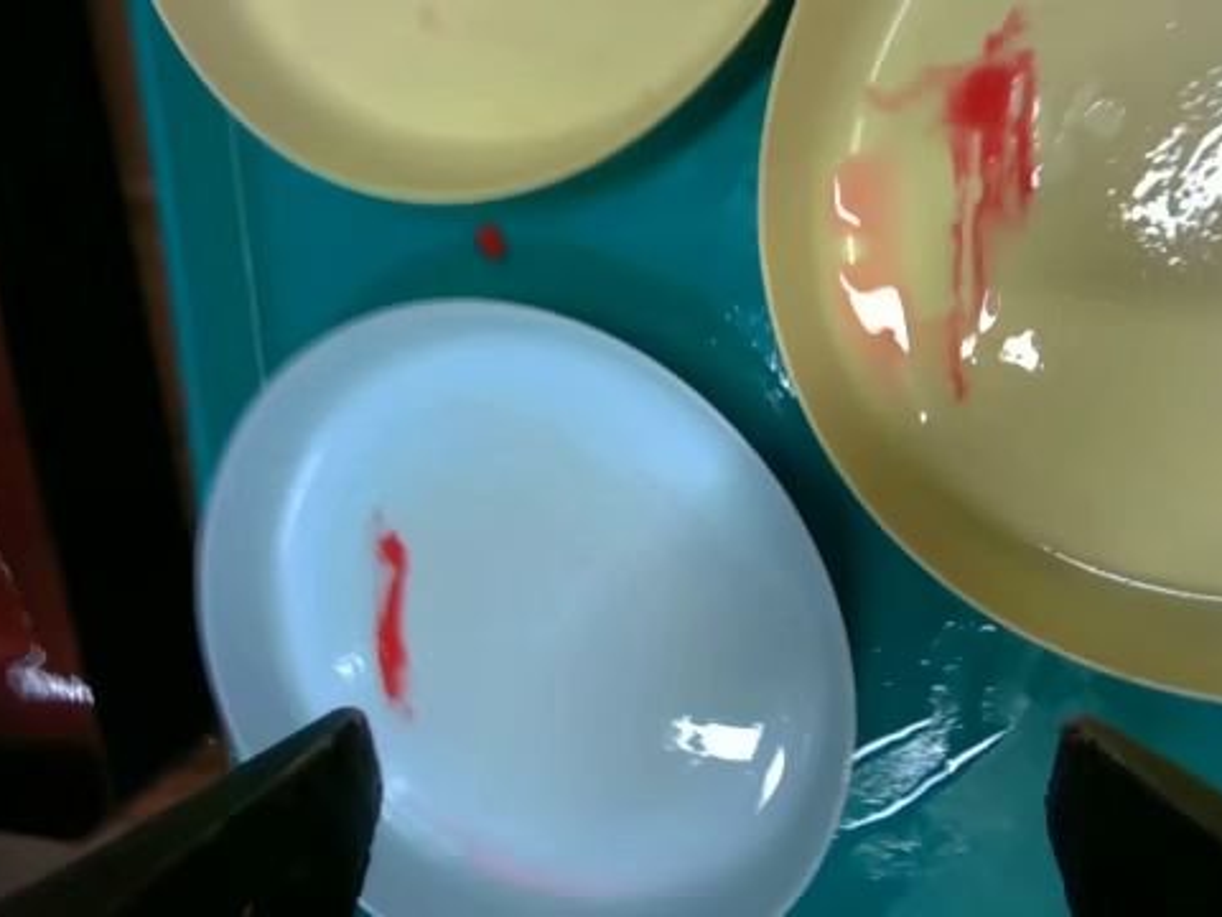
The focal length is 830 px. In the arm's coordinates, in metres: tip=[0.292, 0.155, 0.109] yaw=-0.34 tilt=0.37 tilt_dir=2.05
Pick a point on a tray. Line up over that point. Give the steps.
Tray: at (296, 253)
Where the gripper would land: (836, 521)
Gap right in the image ≈ -0.152 m
Gap up in the image ≈ 0.065 m
Image right, in the arm's axes = (cos(yaw), sin(yaw)) = (cos(-0.34), sin(-0.34)) = (0.943, -0.333)
Image up, in the arm's axes = (-sin(yaw), cos(yaw)) = (0.333, 0.943)
Move = gap right × image right + gap up × image up = -0.152 × (0.943, -0.333) + 0.065 × (0.333, 0.943) = (-0.122, 0.112) m
Target = tip + move = (0.292, 0.155) + (-0.122, 0.112) = (0.170, 0.267) m
Length of the move = √((-0.122)² + 0.112²) = 0.166 m
Lined up before moving (within 0.02 m)? 0.166 ≥ 0.02, so no
